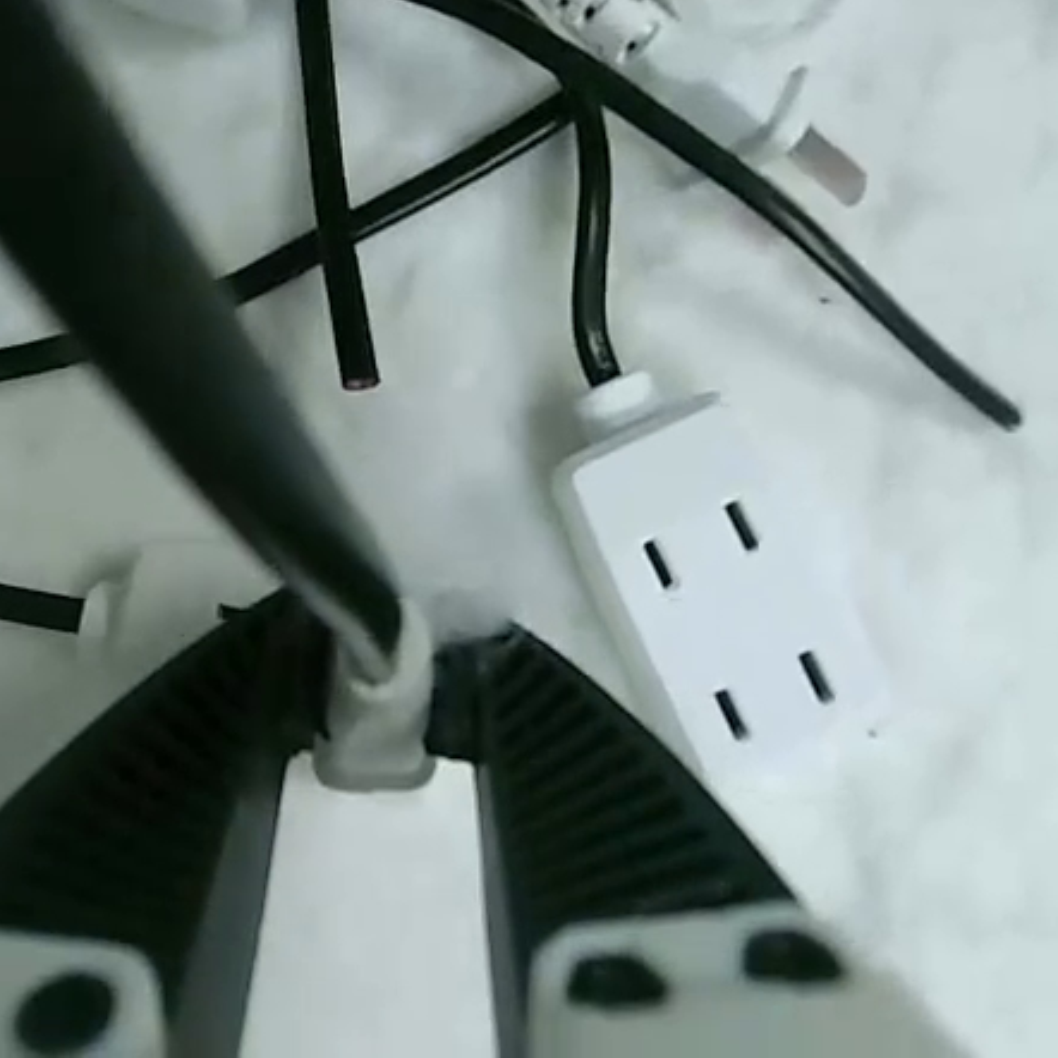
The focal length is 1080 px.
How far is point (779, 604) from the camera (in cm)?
15.7
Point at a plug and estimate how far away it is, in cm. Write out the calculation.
Pixel: (374, 743)
Endpoints: (329, 695), (429, 695)
Apparent size = 429 − 329 = 100 px
True size ≈ 1.1 cm
Depth = focal length × true size ÷ apparent size = 1080 × 1.1 ÷ 100 = 11.9 cm
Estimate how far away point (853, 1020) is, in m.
0.07
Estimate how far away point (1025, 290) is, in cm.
16.9
